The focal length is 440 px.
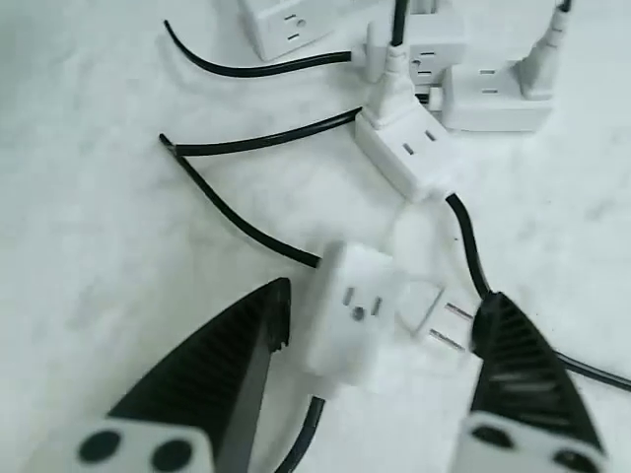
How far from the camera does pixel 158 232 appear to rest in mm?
209

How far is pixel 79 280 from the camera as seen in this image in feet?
0.660

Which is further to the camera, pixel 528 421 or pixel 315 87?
pixel 315 87

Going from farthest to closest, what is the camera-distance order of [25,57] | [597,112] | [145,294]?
[25,57]
[597,112]
[145,294]

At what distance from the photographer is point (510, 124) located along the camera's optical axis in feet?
0.689

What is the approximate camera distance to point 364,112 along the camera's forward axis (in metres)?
0.202

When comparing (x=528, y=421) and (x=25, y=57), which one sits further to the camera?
(x=25, y=57)

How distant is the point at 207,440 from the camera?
0.075 meters

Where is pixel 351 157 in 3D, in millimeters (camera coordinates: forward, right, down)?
(219, 13, -39)

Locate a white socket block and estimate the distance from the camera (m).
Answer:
(347, 319), 0.162 m

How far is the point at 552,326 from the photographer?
7.11 inches

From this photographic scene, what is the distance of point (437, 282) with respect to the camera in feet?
0.626

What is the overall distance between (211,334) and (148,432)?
34 mm

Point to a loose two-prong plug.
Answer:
[423,304]

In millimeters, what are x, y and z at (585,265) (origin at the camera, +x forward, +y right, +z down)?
(190, 110, 12)

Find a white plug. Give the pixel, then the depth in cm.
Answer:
(389, 74), 17.8 cm

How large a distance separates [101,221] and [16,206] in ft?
0.151

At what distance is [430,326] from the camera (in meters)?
0.177

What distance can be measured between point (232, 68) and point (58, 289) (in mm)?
134

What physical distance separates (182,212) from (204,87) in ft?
0.251
